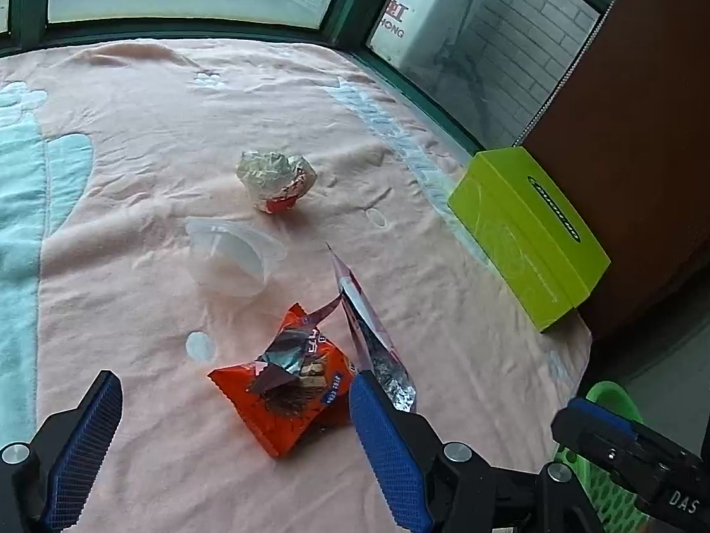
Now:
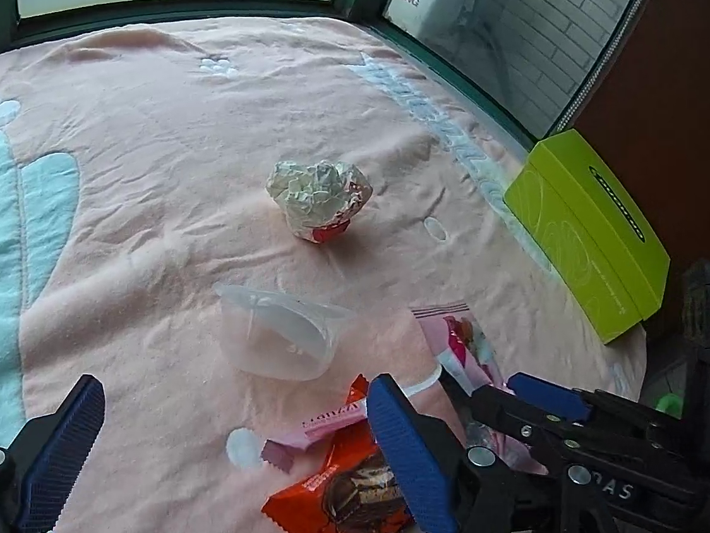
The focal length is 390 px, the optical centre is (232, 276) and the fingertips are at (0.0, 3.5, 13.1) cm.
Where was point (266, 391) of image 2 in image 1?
[220, 306]
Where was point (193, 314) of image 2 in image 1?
[171, 251]
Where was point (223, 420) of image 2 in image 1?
[185, 323]
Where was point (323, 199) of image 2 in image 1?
[273, 177]
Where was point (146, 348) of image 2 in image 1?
[133, 269]
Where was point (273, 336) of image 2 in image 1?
[227, 261]
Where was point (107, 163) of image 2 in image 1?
[115, 145]
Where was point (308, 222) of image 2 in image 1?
[262, 195]
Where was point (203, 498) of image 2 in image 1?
[164, 377]
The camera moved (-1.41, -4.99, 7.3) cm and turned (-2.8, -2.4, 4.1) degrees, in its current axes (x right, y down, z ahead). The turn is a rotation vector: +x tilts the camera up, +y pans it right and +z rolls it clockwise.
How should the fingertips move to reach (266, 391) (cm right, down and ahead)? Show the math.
Match in image 1: (220, 306)
Lens distortion: small
With the camera's turn undone = (220, 306) rotated by (2.8, 2.4, -4.1) degrees = (238, 287)
Parallax in y = 287 - 391 = -104 px
Pixels from centre = 287 - 276 = 11 px
Depth = (focal length · move down - pixels from centre · move ahead) / parallax = (390 · (-4.99) - 11 · 7.3) / (-104) = (-1946.1 - 80.3) / (-104) = -2026.4 / (-104) = 19.5 cm
Right of the camera ≈ 1.7 cm
Down from the camera ≈ 5.9 cm
From the fingertips = (right, down, depth) - fingertips = (1.7, 5.9, 19.5) - (0.0, 3.5, 13.1) = (1.7, 2.4, 6.4) cm
Between the fingers? no
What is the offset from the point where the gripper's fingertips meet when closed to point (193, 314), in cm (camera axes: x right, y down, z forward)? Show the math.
Match in image 1: (171, 251)
Lens distortion: small
With the camera's turn undone = (171, 251) rotated by (2.8, 2.4, -4.1) degrees = (185, 236)
Parallax in y = 236 - 314 = -78 px
Pixels from centre = 236 - 276 = -40 px
Depth = (focal length · move down - pixels from centre · move ahead) / parallax = (390 · (-4.99) - (-40) · 7.3) / (-78) = (-1946.1 - (-292)) / (-78) = -1654.1 / (-78) = 21.2 cm
Right of the camera = (x - centre x) · depth / focal length = (193 - 232) · 21.2 / 390 = -2.1 cm
Down from the camera = (y - centre y) · depth / focal length = (314 - 276) · 21.2 / 390 = 2.1 cm
From the fingertips = (right, down, depth) - fingertips = (-2.1, 2.1, 21.2) - (0.0, 3.5, 13.1) = (-2.1, -1.4, 8.1) cm
Between the fingers? no
